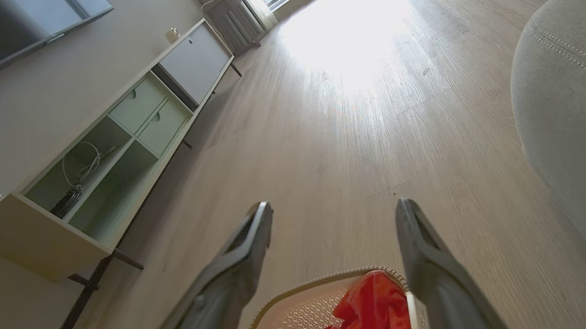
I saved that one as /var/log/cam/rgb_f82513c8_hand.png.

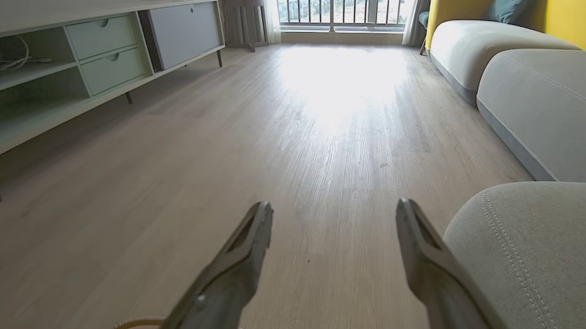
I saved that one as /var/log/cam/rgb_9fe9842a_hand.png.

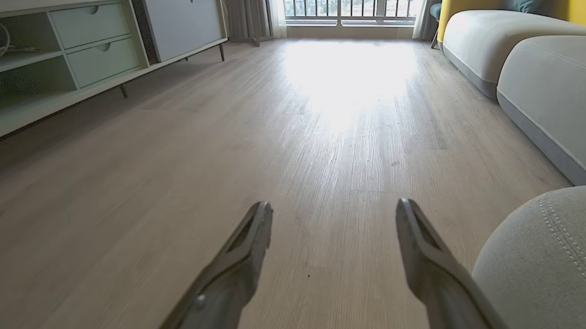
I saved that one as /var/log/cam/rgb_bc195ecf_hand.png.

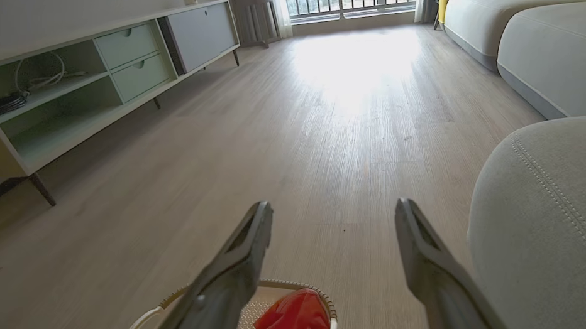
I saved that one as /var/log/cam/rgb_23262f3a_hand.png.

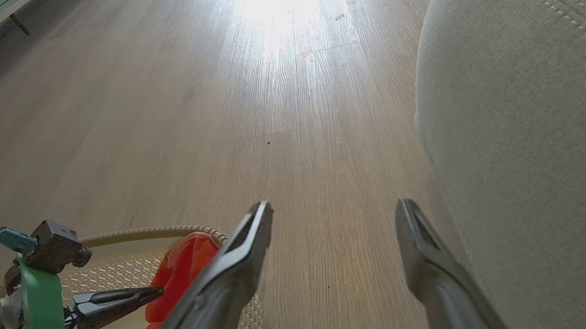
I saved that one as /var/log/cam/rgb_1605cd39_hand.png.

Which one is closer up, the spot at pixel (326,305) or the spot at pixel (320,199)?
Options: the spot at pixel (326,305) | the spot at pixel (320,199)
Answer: the spot at pixel (326,305)
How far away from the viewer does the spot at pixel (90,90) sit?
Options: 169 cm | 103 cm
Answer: 103 cm
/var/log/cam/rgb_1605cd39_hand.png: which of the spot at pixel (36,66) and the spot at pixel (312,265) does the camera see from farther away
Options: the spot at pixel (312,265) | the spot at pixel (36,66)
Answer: the spot at pixel (36,66)
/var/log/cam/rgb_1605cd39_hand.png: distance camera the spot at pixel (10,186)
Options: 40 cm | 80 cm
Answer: 80 cm
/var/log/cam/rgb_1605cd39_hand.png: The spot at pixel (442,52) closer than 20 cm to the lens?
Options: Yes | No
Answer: No
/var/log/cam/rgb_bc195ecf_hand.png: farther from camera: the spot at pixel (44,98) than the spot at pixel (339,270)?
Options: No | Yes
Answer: Yes
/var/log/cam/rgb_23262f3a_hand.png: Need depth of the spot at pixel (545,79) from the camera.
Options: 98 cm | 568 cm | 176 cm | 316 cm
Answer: 98 cm
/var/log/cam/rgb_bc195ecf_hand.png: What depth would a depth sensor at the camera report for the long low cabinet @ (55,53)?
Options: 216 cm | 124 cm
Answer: 124 cm
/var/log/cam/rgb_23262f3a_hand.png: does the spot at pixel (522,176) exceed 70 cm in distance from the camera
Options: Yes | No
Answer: No
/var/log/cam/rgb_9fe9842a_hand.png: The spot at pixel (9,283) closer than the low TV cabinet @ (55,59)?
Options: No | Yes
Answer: Yes
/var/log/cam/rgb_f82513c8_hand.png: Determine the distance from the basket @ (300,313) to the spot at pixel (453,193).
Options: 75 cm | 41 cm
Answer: 41 cm
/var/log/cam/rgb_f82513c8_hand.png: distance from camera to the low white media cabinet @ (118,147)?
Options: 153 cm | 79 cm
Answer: 153 cm
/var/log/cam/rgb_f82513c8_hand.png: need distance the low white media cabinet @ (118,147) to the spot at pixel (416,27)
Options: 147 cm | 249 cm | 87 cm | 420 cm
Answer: 147 cm
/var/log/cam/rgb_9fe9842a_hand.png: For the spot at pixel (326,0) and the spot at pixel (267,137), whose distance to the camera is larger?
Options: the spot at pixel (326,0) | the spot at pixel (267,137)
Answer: the spot at pixel (326,0)
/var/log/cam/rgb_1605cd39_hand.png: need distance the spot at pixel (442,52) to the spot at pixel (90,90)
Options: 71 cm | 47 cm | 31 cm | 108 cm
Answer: 108 cm
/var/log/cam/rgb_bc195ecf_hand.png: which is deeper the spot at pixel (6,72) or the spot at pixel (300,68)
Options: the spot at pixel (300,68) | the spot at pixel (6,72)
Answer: the spot at pixel (300,68)
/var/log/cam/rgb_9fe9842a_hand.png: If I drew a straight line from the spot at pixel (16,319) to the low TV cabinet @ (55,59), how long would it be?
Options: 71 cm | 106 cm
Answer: 106 cm
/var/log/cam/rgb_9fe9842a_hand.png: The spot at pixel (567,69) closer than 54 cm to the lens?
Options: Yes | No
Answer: No
